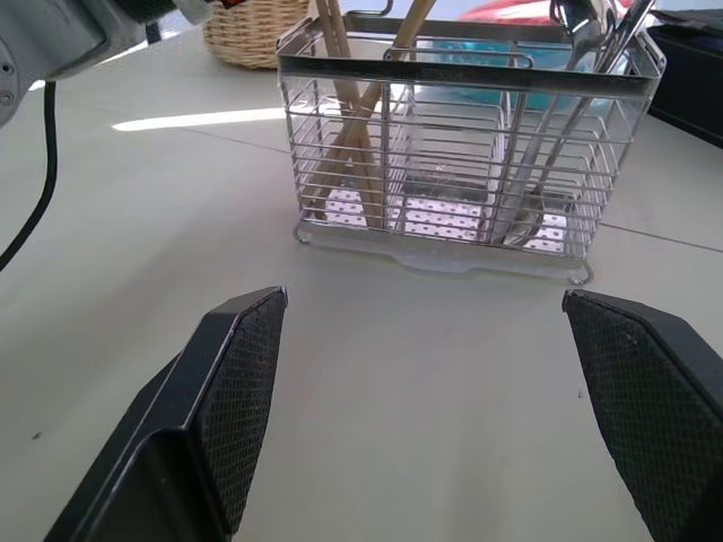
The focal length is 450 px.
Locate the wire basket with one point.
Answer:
(470, 136)

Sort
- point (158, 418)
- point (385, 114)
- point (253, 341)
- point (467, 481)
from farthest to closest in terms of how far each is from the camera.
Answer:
point (385, 114)
point (467, 481)
point (253, 341)
point (158, 418)

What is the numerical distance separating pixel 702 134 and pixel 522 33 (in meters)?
0.316

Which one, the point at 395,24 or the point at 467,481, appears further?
the point at 395,24

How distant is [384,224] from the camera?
0.321 m

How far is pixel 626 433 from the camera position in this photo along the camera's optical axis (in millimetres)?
75

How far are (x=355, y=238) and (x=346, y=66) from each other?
0.122 m

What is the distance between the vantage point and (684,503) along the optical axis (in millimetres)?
61

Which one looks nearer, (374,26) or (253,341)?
(253,341)

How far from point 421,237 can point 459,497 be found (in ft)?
0.564

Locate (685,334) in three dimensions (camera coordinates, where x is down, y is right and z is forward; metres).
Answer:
(0.010, 0.052, 0.070)

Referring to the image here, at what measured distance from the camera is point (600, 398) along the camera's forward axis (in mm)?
85

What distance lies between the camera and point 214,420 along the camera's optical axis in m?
0.062

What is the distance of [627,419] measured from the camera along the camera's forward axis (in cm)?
7.5

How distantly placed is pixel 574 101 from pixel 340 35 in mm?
154

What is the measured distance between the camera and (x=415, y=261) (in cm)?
32.2

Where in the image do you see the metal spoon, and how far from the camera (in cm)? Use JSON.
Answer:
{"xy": [531, 220], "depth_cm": 29.8}

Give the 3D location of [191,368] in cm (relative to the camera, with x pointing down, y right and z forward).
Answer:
(1.4, -2.4, 6.5)

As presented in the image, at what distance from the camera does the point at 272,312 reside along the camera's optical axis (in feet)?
0.308
